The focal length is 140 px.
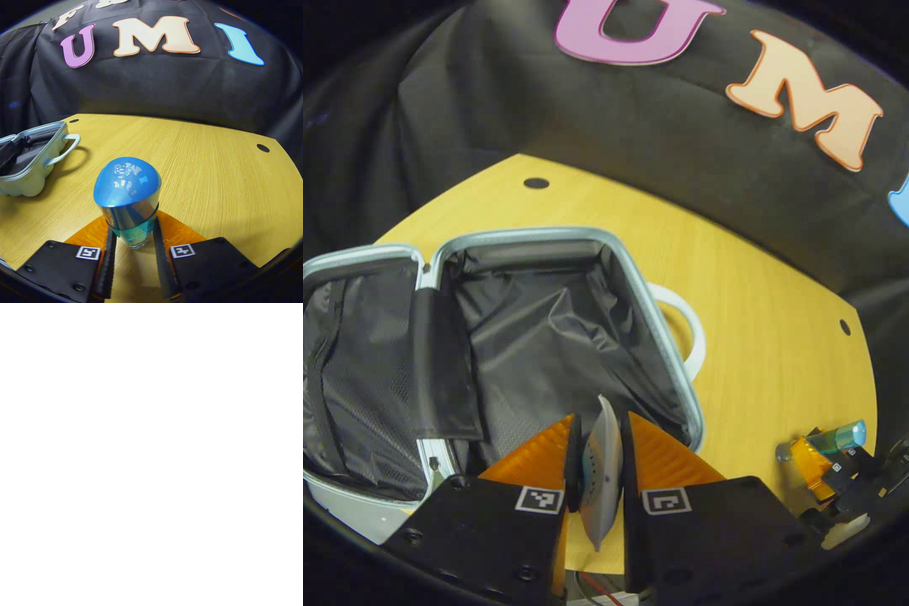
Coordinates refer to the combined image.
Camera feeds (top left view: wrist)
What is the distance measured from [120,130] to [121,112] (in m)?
0.21

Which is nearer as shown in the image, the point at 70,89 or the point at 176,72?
the point at 176,72

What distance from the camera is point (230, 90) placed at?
1.381ft

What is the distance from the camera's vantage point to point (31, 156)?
30.2 centimetres

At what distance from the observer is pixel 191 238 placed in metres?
0.08

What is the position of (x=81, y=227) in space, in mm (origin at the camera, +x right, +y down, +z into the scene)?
(-104, 132, 156)

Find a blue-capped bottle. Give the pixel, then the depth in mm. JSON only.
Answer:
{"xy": [126, 190], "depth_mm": 70}

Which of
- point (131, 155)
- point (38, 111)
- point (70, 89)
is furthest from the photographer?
point (38, 111)

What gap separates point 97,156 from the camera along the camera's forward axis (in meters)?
0.34

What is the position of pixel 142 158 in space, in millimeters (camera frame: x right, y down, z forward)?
(-20, 19, 325)

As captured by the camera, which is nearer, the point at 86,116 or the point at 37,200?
the point at 37,200

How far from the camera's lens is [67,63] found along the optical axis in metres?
0.52

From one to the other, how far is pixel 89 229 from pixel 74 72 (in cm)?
85.2

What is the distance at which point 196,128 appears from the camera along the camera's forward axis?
496 mm

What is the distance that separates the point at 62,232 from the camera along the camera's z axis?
0.14 m

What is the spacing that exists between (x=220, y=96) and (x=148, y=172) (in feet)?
1.77

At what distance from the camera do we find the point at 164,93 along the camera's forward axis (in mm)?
525

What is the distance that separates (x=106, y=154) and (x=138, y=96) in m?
0.38

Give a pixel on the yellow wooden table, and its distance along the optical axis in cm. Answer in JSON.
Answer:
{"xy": [222, 176], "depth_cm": 25.6}
